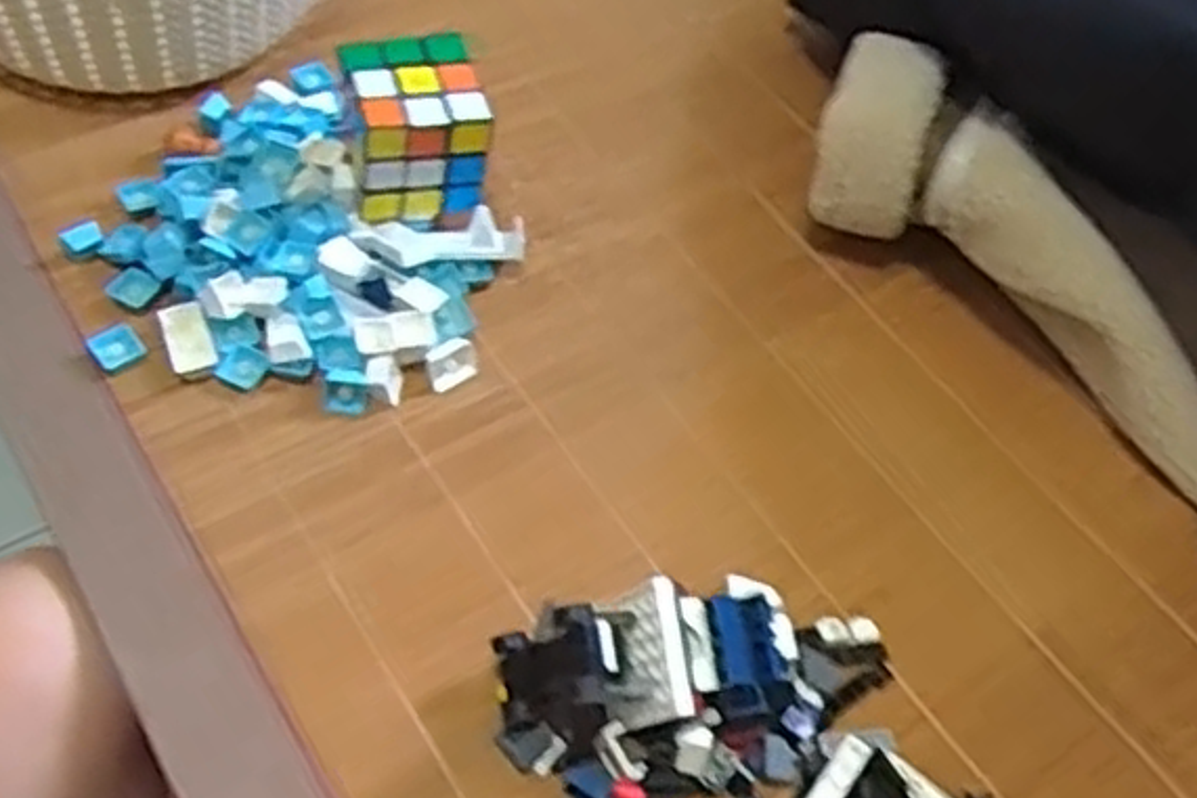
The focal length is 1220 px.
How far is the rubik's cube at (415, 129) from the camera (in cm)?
58.8
